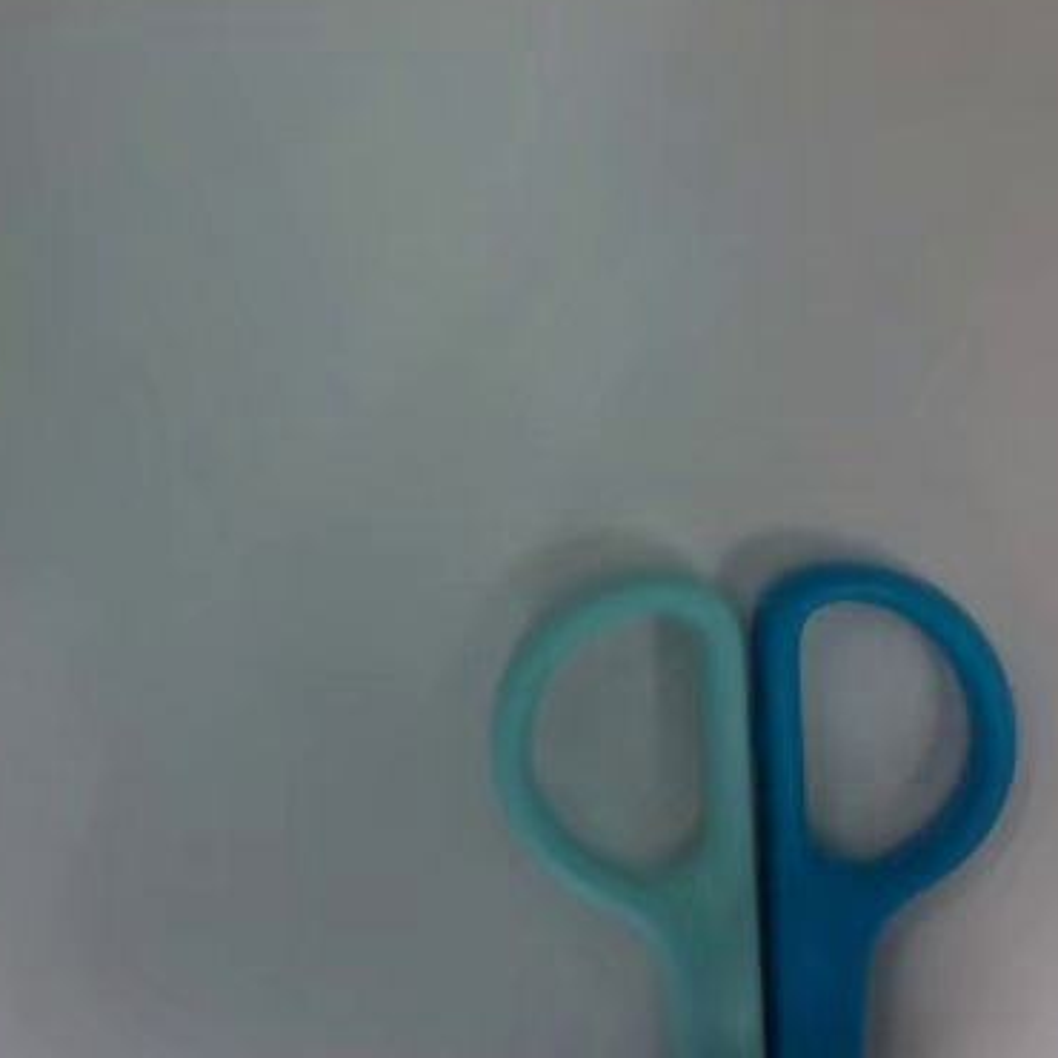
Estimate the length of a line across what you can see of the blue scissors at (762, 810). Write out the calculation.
True size ≈ 5.1 cm
Opposite edges: (507, 810), (999, 810)
Size in pixels = 999 - 507 = 492 px
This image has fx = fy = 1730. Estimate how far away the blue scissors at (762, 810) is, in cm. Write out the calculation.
Depth = focal length · true size / size in pixels = 1730 · 5.1 / 492 = 17.9 cm
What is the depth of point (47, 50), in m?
0.188
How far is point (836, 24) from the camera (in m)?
0.184
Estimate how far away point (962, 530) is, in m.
0.183
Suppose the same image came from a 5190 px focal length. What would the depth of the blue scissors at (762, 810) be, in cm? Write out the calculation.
Depth = focal length · true size / size in pixels = 5190 · 5.1 / 492 = 53.8 cm
